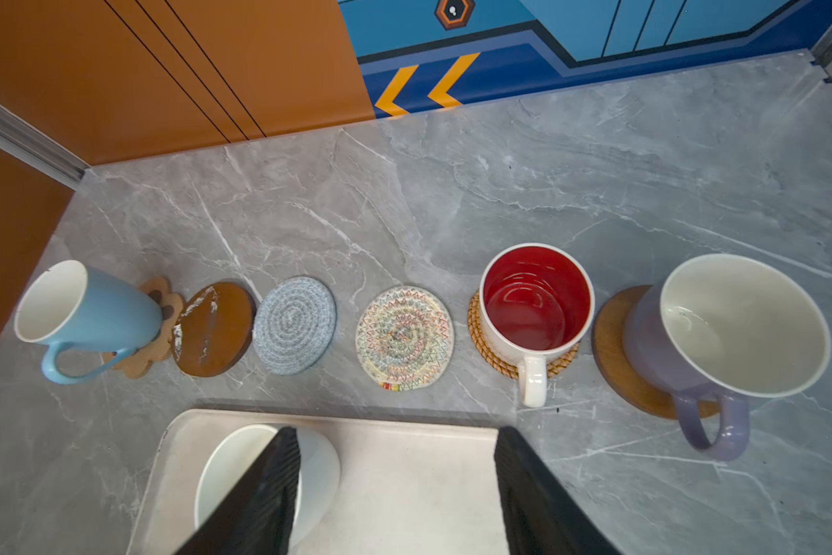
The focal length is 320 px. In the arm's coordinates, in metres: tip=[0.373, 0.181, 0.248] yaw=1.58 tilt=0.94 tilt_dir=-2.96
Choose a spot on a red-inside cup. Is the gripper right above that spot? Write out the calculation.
Red-inside cup: at (535, 291)
Where the gripper would land: (457, 432)
Offset right in the picture ≈ 0.088 m
Offset up in the picture ≈ 0.118 m
Picture right, in the arm's axes = (cos(yaw), sin(yaw)) = (cos(1.58), sin(1.58)) = (-0.009, 1.000)
Picture up, in the arm's axes = (-sin(yaw), cos(yaw)) = (-1.000, -0.009)
Move = offset right * picture right + offset up * picture up = 0.088 * (-0.009, 1.000) + 0.118 * (-1.000, -0.009) = (-0.119, 0.087) m
Goal = tip + move = (0.373, 0.181) + (-0.119, 0.087) = (0.254, 0.268) m
Distance to move = sqrt((-0.119)^2 + 0.087^2) = 0.147 m
Lined up (within 0.02 m)? 0.147 >= 0.02, so no
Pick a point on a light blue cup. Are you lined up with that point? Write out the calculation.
Light blue cup: at (80, 309)
Where the gripper would land: (457, 432)
Offset right in the picture ≈ -0.359 m
Offset up in the picture ≈ 0.108 m
Picture right, in the arm's axes = (cos(yaw), sin(yaw)) = (cos(1.58), sin(1.58)) = (-0.009, 1.000)
Picture up, in the arm's axes = (-sin(yaw), cos(yaw)) = (-1.000, -0.009)
Move = offset right * picture right + offset up * picture up = -0.359 * (-0.009, 1.000) + 0.108 * (-1.000, -0.009) = (-0.105, -0.360) m
Goal = tip + move = (0.373, 0.181) + (-0.105, -0.360) = (0.268, -0.179) m
Distance to move = sqrt((-0.105)^2 + (-0.360)^2) = 0.375 m
Lined up (within 0.02 m)? 0.375 >= 0.02, so no
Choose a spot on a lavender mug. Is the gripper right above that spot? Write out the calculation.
Lavender mug: at (725, 333)
Where the gripper would land: (457, 432)
Offset right in the picture ≈ 0.224 m
Offset up in the picture ≈ 0.066 m
Picture right, in the arm's axes = (cos(yaw), sin(yaw)) = (cos(1.58), sin(1.58)) = (-0.009, 1.000)
Picture up, in the arm's axes = (-sin(yaw), cos(yaw)) = (-1.000, -0.009)
Move = offset right * picture right + offset up * picture up = 0.224 * (-0.009, 1.000) + 0.066 * (-1.000, -0.009) = (-0.068, 0.223) m
Goal = tip + move = (0.373, 0.181) + (-0.068, 0.223) = (0.305, 0.404) m
Distance to move = sqrt((-0.068)^2 + 0.223^2) = 0.233 m
Lined up (within 0.02 m)? 0.233 >= 0.02, so no
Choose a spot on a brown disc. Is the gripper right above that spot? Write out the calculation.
Brown disc: at (210, 331)
Where the gripper would land: (457, 432)
Offset right in the picture ≈ -0.288 m
Offset up in the picture ≈ 0.106 m
Picture right, in the arm's axes = (cos(yaw), sin(yaw)) = (cos(1.58), sin(1.58)) = (-0.009, 1.000)
Picture up, in the arm's axes = (-sin(yaw), cos(yaw)) = (-1.000, -0.009)
Move = offset right * picture right + offset up * picture up = -0.288 * (-0.009, 1.000) + 0.106 * (-1.000, -0.009) = (-0.103, -0.289) m
Goal = tip + move = (0.373, 0.181) + (-0.103, -0.289) = (0.270, -0.108) m
Distance to move = sqrt((-0.103)^2 + (-0.289)^2) = 0.307 m
Lined up (within 0.02 m)? 0.307 >= 0.02, so no
